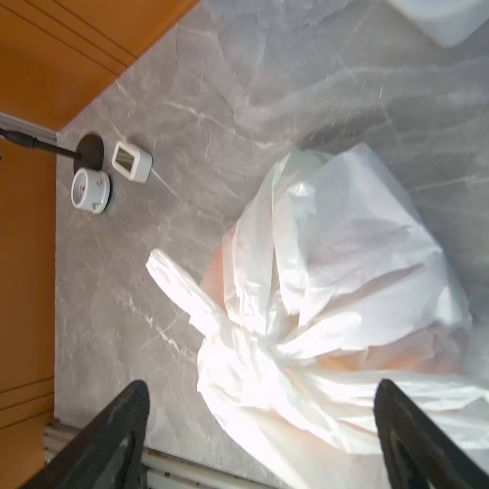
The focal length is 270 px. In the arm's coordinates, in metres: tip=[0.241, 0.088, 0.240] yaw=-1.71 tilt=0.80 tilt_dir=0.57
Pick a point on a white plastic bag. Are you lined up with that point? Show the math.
White plastic bag: pixel (339, 308)
Where the gripper would land if lowered straight down: (349, 331)
Offset right in the picture ≈ -0.007 m
Offset up in the picture ≈ 0.013 m
Picture right, in the arm's axes = (cos(yaw), sin(yaw)) = (cos(-1.71), sin(-1.71)) = (-0.139, -0.990)
Picture up, in the arm's axes = (-sin(yaw), cos(yaw)) = (0.990, -0.139)
Move = offset right × picture right + offset up × picture up = -0.007 × (-0.139, -0.990) + 0.013 × (0.990, -0.139) = (0.014, 0.005) m
New position = tip + move = (0.241, 0.088) + (0.014, 0.005) = (0.255, 0.093) m
Length of the move = √(0.014² + 0.005²) = 0.015 m
Lined up (within 0.02 m)? 0.015 < 0.02, so yes
